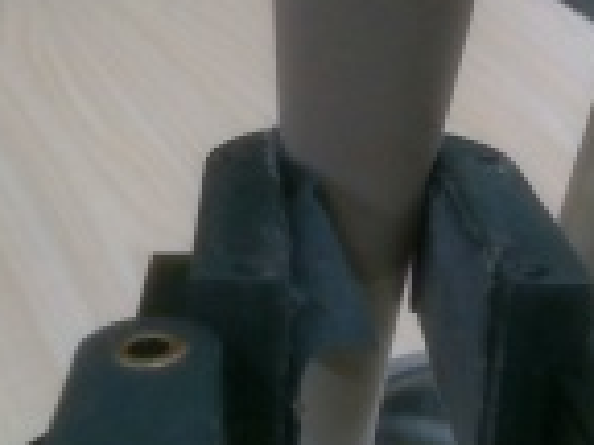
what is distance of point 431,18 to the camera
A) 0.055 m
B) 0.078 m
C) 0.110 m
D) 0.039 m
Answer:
B
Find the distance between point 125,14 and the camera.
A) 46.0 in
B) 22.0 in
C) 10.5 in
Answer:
B
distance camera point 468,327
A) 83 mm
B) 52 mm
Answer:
A
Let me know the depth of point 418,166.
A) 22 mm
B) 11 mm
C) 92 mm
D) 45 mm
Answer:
C
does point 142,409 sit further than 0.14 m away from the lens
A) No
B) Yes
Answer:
A
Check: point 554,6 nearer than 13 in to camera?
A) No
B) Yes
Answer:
A
